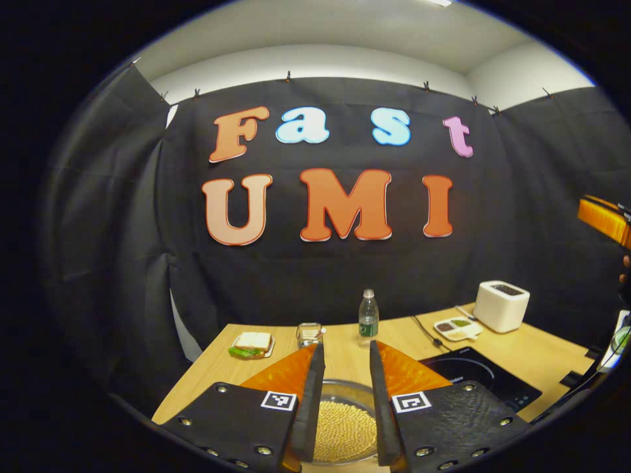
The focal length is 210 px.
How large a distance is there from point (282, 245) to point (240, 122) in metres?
0.569

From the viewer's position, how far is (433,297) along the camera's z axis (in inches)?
28.58

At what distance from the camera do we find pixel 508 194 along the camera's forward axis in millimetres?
566

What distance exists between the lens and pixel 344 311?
75.9 centimetres

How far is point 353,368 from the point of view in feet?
1.328

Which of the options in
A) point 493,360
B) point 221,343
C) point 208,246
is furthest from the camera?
point 208,246

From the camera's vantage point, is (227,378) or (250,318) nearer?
(227,378)

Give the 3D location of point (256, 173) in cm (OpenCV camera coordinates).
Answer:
(-21.8, -25.4, 69.4)

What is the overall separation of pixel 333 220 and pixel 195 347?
83.8 cm

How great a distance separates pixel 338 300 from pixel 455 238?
0.537 meters

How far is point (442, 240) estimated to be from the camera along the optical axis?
68.3 centimetres

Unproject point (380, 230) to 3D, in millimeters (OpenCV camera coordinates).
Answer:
(228, -23, 710)

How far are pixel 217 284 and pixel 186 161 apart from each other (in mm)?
581

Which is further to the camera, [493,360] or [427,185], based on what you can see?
[427,185]

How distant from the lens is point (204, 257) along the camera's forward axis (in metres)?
0.746

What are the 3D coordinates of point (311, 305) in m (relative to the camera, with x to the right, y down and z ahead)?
(-0.019, 0.298, 0.759)

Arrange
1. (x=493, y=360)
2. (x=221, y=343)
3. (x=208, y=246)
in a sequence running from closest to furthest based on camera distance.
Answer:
(x=493, y=360)
(x=221, y=343)
(x=208, y=246)

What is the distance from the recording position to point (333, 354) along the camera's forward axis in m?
0.481

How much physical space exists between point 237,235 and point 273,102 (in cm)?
60.3

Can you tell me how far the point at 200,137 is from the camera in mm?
672

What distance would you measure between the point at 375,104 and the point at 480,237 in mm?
735

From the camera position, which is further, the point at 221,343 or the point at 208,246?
the point at 208,246

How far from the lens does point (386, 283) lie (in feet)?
2.412
